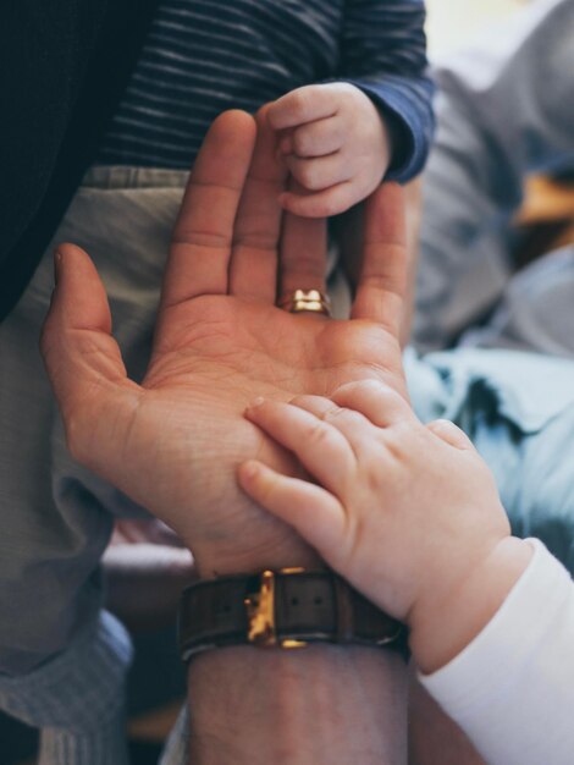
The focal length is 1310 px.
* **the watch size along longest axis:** 7 centimetres
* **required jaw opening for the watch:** 2 centimetres
